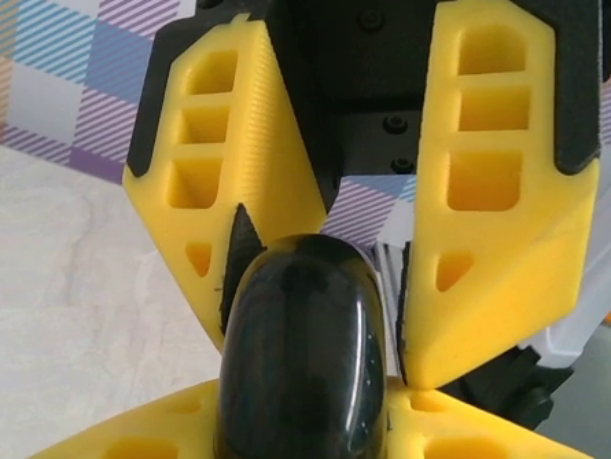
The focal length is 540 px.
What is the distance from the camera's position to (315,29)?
12.6cm

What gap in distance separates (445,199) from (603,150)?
74.0 cm

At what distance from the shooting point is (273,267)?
0.07 meters

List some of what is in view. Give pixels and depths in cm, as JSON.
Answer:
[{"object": "black case", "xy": [300, 345], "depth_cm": 6.5}]

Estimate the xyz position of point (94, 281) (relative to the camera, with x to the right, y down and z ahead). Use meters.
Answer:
(-0.204, 0.049, 0.518)

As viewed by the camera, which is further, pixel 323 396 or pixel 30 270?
pixel 30 270

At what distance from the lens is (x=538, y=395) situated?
0.43m

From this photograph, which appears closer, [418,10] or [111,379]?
[418,10]

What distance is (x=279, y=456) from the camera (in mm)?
62

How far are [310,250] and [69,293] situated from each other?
47.7 centimetres

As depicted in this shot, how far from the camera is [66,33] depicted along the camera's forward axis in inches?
24.89

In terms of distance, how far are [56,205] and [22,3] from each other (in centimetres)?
24.9

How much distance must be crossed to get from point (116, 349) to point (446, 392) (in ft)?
0.97

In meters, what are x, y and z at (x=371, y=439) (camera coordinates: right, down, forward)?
(0.008, 0.024, 0.064)

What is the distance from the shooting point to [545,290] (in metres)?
0.08

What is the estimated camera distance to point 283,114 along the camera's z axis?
111mm

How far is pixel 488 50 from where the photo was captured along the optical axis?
0.09 meters

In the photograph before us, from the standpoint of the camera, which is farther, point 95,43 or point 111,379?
point 95,43
